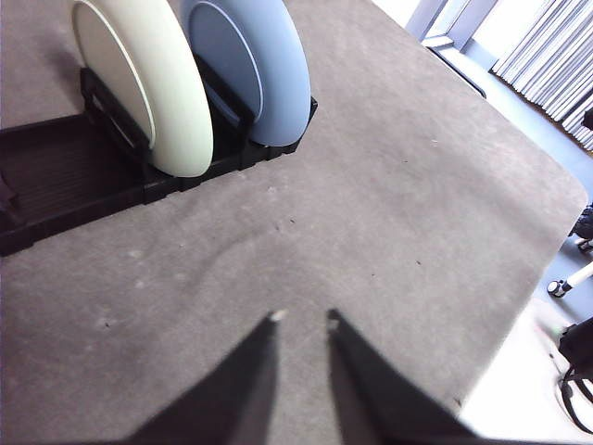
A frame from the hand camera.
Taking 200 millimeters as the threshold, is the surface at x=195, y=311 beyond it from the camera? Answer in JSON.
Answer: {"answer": true}
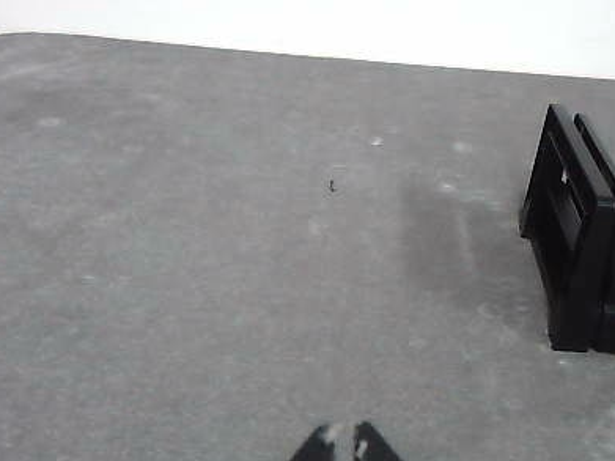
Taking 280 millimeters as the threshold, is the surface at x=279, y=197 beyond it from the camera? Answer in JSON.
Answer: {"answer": true}
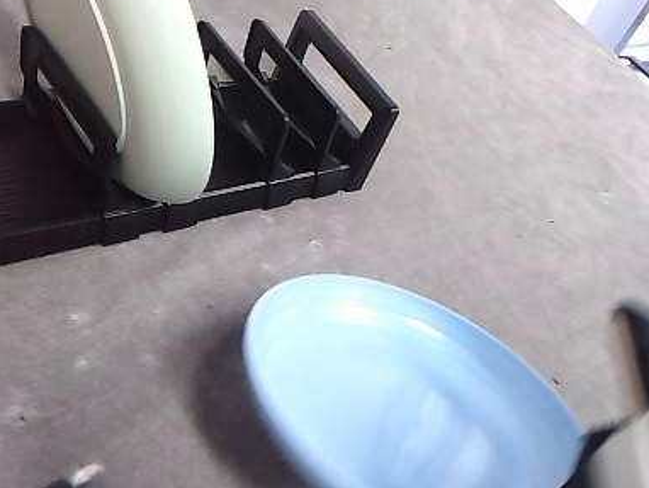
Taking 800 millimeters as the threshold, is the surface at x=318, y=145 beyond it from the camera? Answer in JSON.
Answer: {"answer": false}
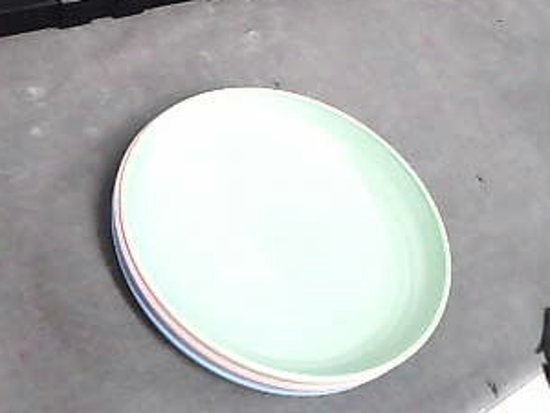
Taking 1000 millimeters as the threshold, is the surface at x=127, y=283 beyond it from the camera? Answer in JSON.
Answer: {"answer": false}
